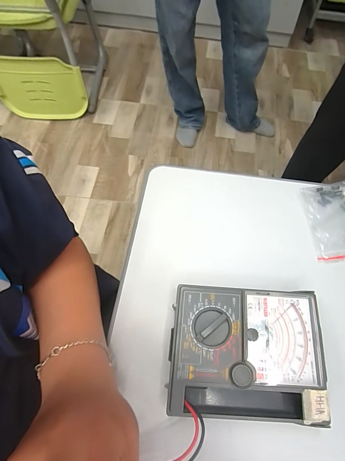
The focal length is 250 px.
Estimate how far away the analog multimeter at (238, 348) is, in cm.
26.1
